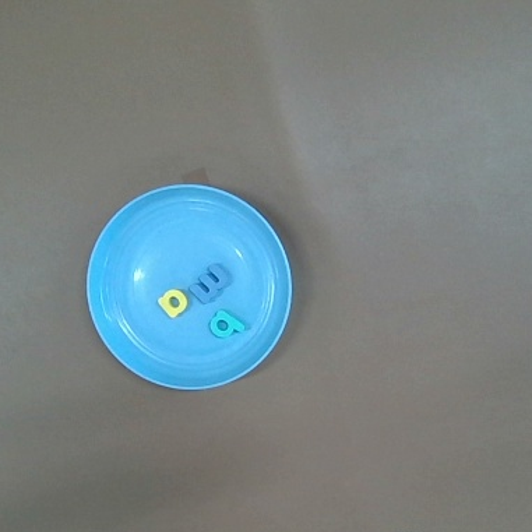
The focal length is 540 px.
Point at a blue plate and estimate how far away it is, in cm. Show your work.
Position in the image: (189, 268)
Edges: (87, 286), (291, 286)
Span in pixels = 291 - 87 = 204 px
Real span ≈ 19.7 cm
Distance from the camera = focal length * real span / span in pixels = 540 * 19.7 / 204 = 52.1 cm
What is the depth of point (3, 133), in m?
0.524
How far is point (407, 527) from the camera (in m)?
0.584
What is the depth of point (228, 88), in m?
0.519
